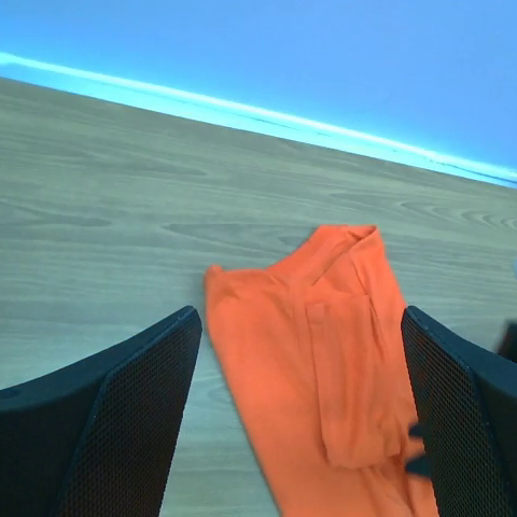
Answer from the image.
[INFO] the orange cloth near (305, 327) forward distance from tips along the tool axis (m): 0.151
